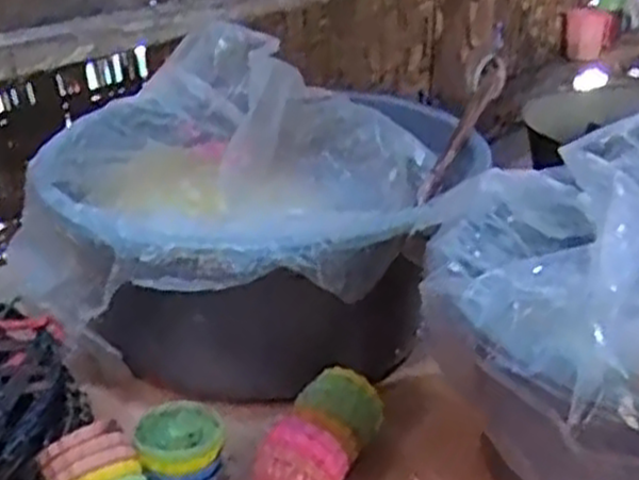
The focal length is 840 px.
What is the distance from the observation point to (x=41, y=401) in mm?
610

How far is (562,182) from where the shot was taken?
0.712 meters

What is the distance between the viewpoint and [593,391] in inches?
17.11

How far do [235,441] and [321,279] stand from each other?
163mm

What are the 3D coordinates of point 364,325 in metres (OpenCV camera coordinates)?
(0.039, 0.073, 0.727)

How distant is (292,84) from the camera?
92.1 centimetres

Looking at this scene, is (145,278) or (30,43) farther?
(30,43)

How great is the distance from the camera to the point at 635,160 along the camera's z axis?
2.398 feet

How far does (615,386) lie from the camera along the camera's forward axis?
43.1cm

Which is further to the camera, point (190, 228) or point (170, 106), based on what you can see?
point (170, 106)

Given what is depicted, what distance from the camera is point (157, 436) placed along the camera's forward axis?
60.0 centimetres

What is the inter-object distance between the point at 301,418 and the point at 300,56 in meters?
0.897

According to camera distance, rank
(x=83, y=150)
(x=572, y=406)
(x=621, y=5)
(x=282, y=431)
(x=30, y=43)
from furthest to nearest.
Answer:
(x=621, y=5)
(x=30, y=43)
(x=83, y=150)
(x=282, y=431)
(x=572, y=406)

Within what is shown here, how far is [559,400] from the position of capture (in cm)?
44.6

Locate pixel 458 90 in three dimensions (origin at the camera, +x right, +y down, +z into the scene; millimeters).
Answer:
(275, -295, 1665)

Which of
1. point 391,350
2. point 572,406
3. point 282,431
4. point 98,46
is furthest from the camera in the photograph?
point 98,46

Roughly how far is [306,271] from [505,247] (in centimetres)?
15.9

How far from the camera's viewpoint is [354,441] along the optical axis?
60.3 centimetres

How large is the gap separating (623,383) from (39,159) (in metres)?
0.554

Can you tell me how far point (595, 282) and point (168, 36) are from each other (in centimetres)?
68.9

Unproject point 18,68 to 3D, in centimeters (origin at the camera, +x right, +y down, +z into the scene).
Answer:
(-33.4, -19.0, 92.1)

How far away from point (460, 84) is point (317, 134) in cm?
81.1
